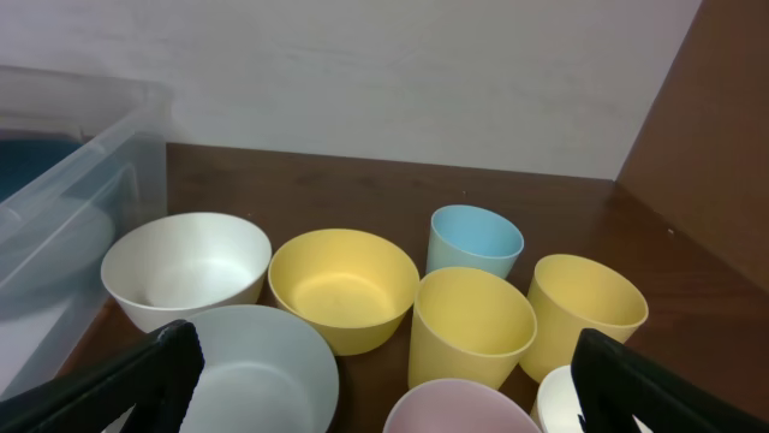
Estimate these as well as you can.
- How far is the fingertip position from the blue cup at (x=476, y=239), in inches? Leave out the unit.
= 10.8
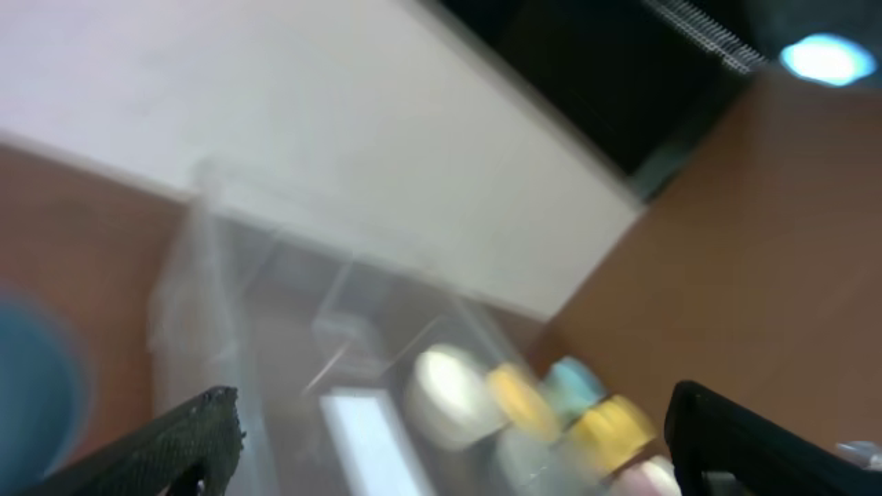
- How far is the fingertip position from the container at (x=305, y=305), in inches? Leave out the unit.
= 16.8
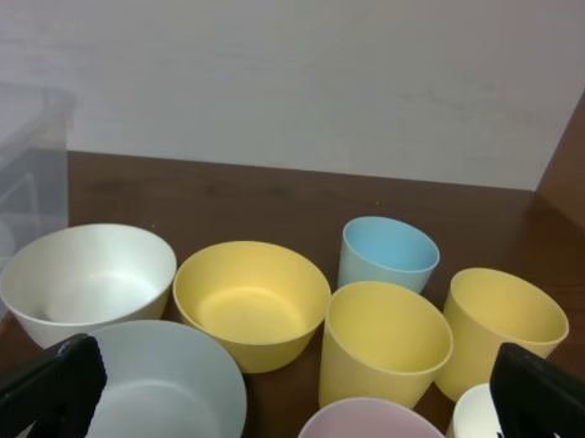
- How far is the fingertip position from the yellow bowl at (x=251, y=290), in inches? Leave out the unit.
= 10.8
